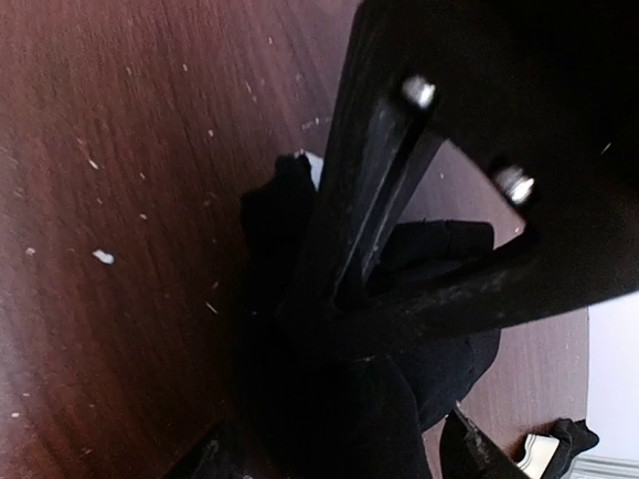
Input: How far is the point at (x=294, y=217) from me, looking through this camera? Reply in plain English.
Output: The z-distance from the camera to the point at (x=294, y=217) is 4.7 inches.
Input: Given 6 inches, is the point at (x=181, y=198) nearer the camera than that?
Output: yep
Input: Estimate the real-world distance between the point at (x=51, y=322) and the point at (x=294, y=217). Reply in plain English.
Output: A string stretched from the point at (x=51, y=322) to the point at (x=294, y=217) would measure 3.1 inches.
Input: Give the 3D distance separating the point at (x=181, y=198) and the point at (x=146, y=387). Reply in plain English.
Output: The vector from the point at (x=181, y=198) to the point at (x=146, y=387) has a length of 2.1 inches.
